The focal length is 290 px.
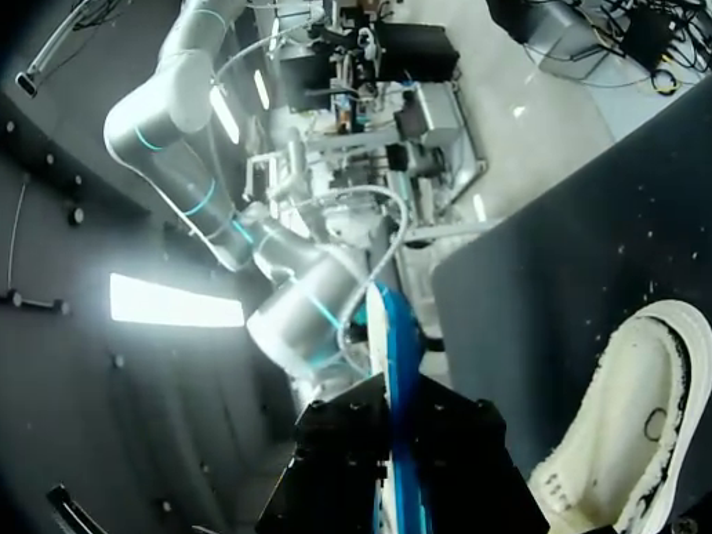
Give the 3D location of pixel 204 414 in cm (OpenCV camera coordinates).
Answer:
(-198.6, 181.8, 300.1)

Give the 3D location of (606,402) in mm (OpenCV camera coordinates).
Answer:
(148, 83, 113)

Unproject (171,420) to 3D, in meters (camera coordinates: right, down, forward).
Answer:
(-2.021, 1.564, 2.318)

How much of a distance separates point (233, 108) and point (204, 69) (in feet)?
17.174

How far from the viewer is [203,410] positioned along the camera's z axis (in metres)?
2.997

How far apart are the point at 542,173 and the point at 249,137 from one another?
17.939 feet

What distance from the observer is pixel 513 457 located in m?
0.334

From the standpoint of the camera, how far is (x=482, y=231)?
139.1 cm

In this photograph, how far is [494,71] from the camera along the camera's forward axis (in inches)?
48.37

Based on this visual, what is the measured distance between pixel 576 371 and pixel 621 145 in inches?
8.17

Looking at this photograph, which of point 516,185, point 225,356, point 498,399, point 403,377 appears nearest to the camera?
point 403,377

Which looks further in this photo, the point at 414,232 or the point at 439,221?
the point at 439,221

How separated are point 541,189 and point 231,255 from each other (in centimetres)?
129.6

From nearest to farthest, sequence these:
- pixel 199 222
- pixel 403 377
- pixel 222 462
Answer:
pixel 403 377 → pixel 199 222 → pixel 222 462

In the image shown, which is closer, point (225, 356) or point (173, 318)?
point (173, 318)

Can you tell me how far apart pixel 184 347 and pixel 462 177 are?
3.370 metres

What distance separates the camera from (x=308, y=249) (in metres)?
0.420

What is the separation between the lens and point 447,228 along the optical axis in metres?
1.371

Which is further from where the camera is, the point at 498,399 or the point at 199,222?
the point at 199,222

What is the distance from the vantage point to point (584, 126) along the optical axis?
0.752 meters

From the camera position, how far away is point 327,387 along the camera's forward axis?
1.013 ft

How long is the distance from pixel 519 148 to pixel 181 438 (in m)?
3.880

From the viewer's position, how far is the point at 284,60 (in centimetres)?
156.6
